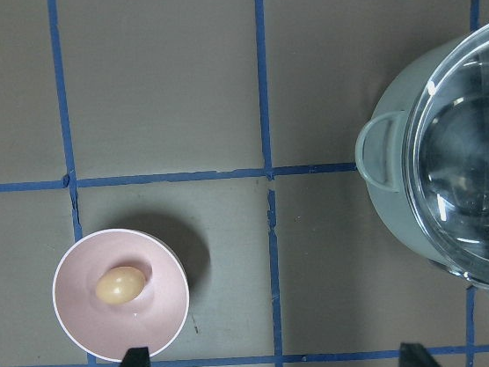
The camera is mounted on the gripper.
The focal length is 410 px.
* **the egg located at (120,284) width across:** 6 cm.
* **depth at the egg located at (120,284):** 47 cm.
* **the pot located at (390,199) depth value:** 40 cm.
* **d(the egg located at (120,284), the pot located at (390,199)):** 31 cm.
